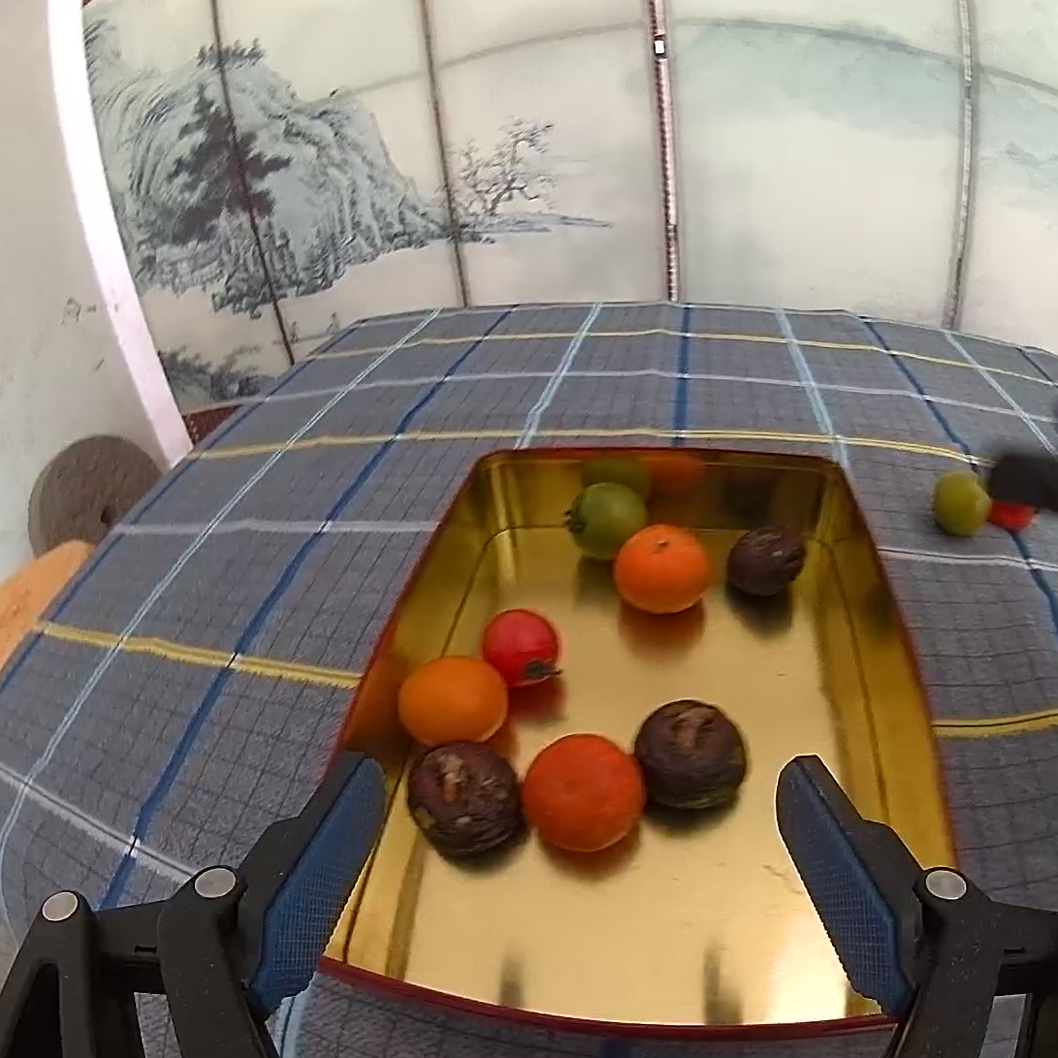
Rotate this picture by 180°. Which side is the yellow-green round fruit seen at (960, 504) on relative to the red tomato-like fruit seen at (518, 639), right or left?
Left.
In standard pixel coordinates, does the red tomato-like fruit seen at (518, 639) have a larger x-coordinate than the yellow-green round fruit seen at (960, 504)?
No.
